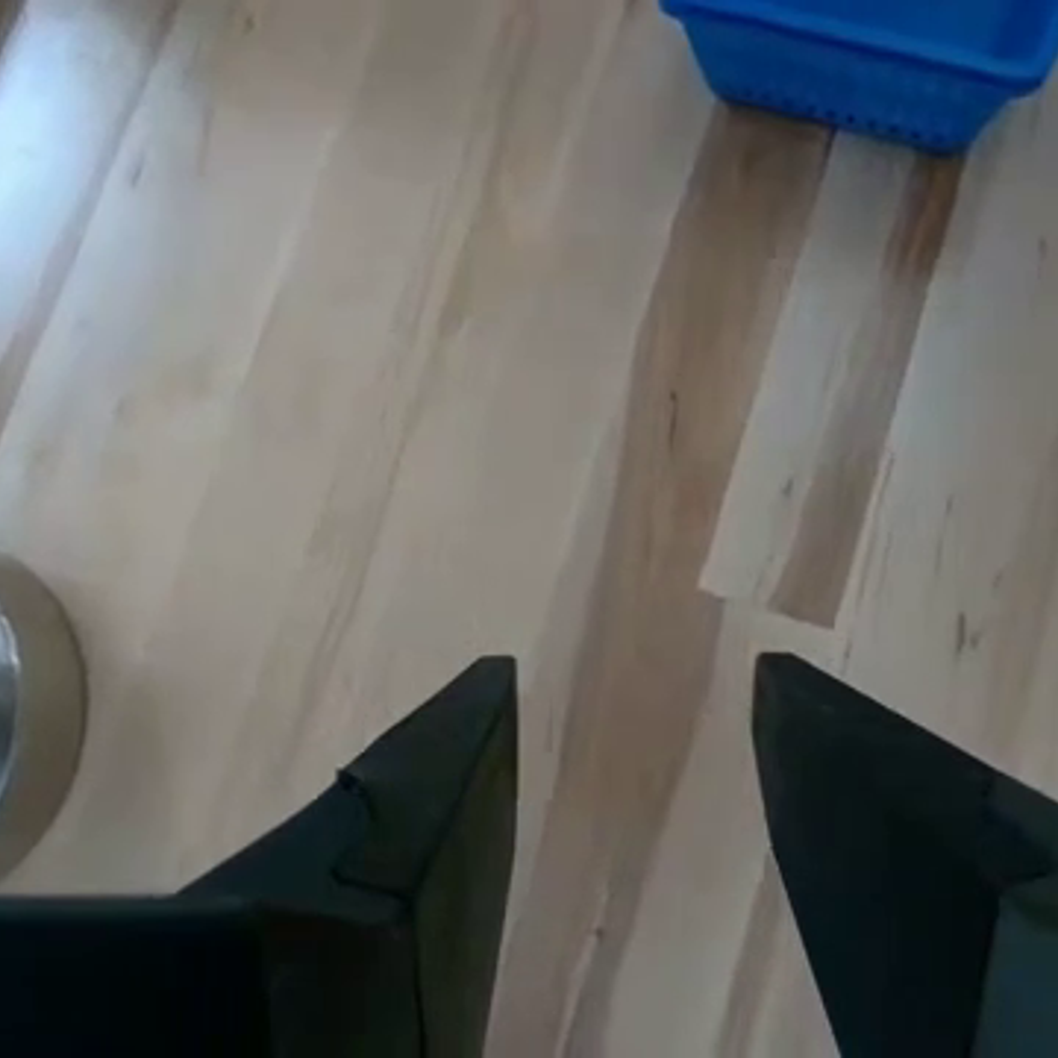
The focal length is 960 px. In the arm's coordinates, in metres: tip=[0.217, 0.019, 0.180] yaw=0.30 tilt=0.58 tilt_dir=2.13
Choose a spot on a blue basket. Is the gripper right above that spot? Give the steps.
Blue basket: pixel (889, 69)
Where the gripper would land: (697, 726)
Error right in the picture ≈ 0.063 m
Error up in the picture ≈ 0.186 m
Picture right, in the arm's axes = (cos(yaw), sin(yaw)) = (cos(0.30), sin(0.30)) = (0.955, 0.296)
Picture up, in the arm's axes = (-sin(yaw), cos(yaw)) = (-0.296, 0.955)
Move = error right * picture right + error up * picture up = 0.063 * (0.955, 0.296) + 0.186 * (-0.296, 0.955) = (0.005, 0.196) m
Target = tip + move = (0.217, 0.019) + (0.005, 0.196) = (0.222, 0.215) m
Length of the move = sqrt(0.005^2 + 0.196^2) = 0.196 m
Lined up (within 0.02 m)? 0.196 >= 0.02, so no
